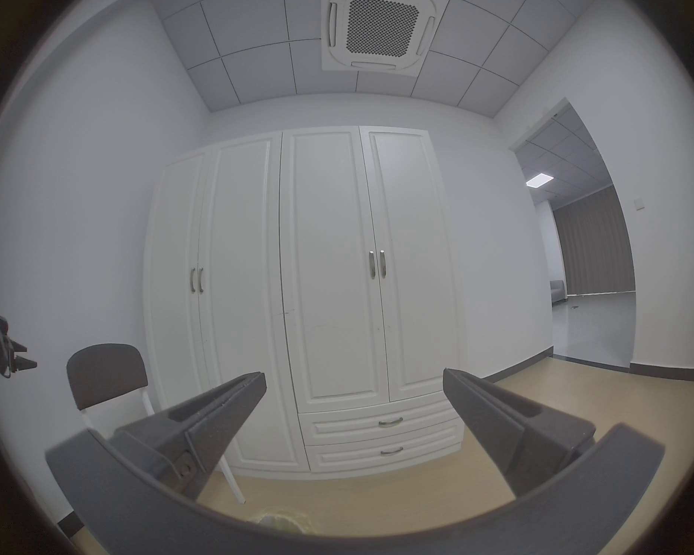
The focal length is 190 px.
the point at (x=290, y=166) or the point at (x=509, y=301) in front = The point at (x=290, y=166)
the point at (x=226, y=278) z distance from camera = 749mm
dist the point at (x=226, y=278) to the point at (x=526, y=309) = 2385mm
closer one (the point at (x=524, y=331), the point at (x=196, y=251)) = The point at (x=196, y=251)
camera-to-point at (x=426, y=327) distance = 787mm
